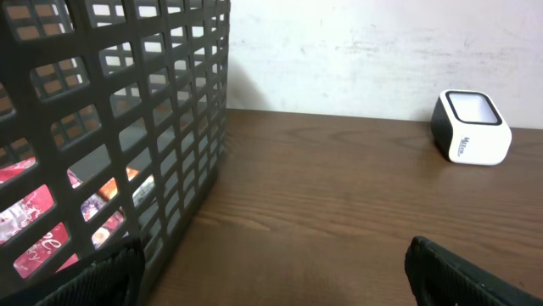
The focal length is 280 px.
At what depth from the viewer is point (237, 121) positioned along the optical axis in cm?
56.8

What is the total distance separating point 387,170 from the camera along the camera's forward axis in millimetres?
428

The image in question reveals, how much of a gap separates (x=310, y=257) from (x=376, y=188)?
15.8cm

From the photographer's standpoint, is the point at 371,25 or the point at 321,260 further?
the point at 371,25

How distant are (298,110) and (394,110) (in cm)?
20.1

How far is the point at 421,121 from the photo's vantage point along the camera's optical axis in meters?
0.582

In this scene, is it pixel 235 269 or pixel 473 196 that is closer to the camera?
pixel 235 269

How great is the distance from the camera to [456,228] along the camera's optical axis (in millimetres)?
328

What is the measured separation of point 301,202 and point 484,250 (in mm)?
210

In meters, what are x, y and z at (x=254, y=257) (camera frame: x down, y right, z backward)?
(0.110, -0.021, -0.291)

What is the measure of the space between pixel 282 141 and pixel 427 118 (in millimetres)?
321

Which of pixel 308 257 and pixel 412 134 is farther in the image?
pixel 412 134

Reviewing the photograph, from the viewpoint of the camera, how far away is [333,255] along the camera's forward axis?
0.295 m

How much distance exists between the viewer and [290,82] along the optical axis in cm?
57.0

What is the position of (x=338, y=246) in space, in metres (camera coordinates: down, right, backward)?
(0.103, 0.072, -0.305)

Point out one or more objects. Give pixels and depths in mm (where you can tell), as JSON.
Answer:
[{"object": "basket wall", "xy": [170, 127]}, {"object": "scanner", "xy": [473, 127], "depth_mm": 417}]

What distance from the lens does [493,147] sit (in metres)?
0.425

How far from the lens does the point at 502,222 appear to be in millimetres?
337
